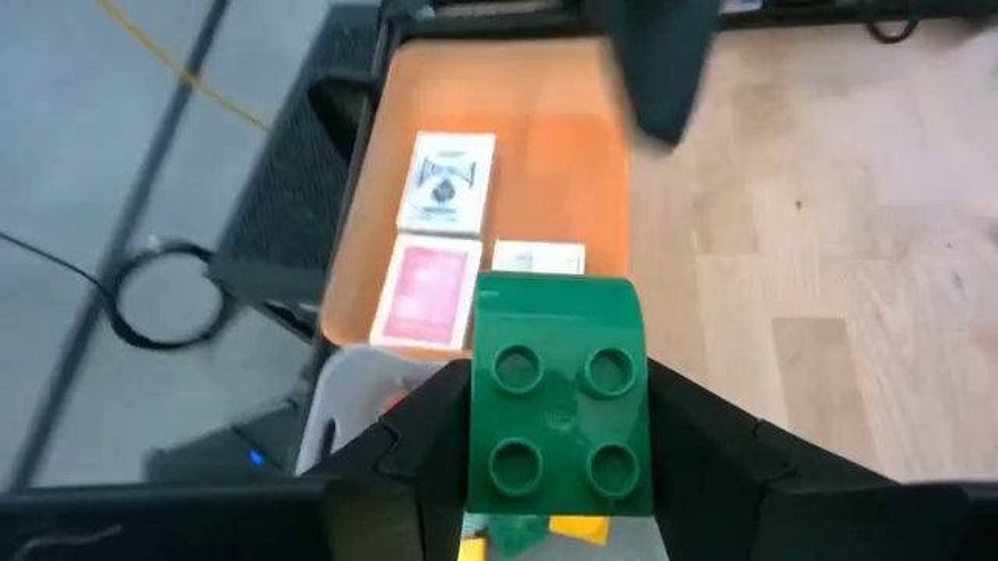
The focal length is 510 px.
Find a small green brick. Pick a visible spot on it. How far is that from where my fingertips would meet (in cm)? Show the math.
Where the fingertips would meet: at (550, 374), depth ≈ 11.0 cm
Small green brick: at (559, 460), depth ≈ 8.6 cm
Forward = object depth − fingertip depth = 8.6 − 11.0 = -2.4 cm
Right of the fingertips ≈ -0.1 cm
Down from the fingertips ≈ 1.1 cm
Total distance = √(forward² + right² + down²) = √((-2.4)² + (-0.1)² + 1.1²) = 2.6 cm
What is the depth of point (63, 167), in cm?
167.0
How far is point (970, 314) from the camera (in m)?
0.334
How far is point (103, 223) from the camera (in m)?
1.552
